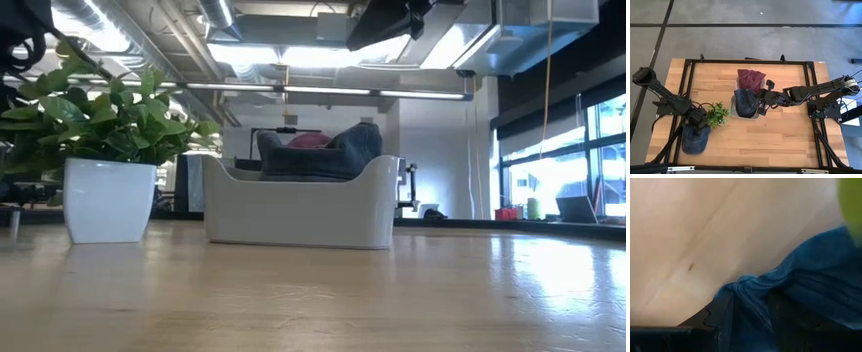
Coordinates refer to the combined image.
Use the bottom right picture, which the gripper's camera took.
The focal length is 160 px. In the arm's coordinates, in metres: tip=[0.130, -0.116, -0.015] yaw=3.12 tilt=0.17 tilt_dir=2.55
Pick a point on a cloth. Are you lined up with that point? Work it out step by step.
Cloth: pixel (751, 304)
Going straight down, the gripper lands at: (745, 293)
Gap right in the picture ≈ 0.002 m
Gap up in the picture ≈ -0.002 m
Picture right, in the arm's axes = (cos(yaw), sin(yaw)) = (cos(3.12), sin(3.12)) = (-1.000, 0.022)
Picture up, in the arm's axes = (-sin(yaw), cos(yaw)) = (-0.022, -1.000)
Move = gap right * picture right + gap up * picture up = 0.002 * (-1.000, 0.022) + (-0.002) * (-0.022, -1.000) = (-0.002, 0.002) m
Goal = tip + move = (0.130, -0.116) + (-0.002, 0.002) = (0.128, -0.114) m
Distance to move = sqrt((-0.002)^2 + 0.002^2) = 0.003 m
Lined up (within 0.02 m)? 0.003 < 0.02, so yes
